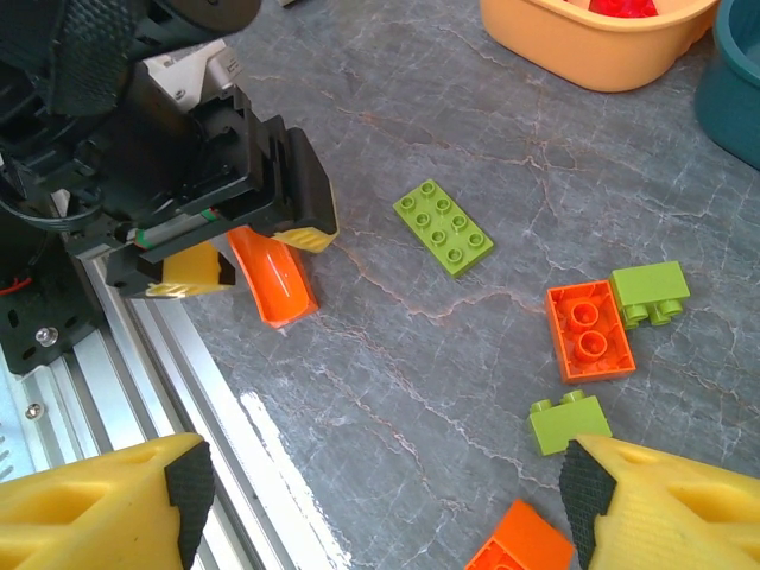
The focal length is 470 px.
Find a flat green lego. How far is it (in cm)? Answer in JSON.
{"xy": [444, 227], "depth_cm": 28.6}
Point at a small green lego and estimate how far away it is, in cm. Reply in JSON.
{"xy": [570, 423], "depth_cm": 21.0}
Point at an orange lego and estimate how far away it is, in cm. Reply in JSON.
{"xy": [519, 549], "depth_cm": 19.8}
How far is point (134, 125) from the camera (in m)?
0.17
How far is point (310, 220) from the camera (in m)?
0.21
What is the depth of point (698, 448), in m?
0.22
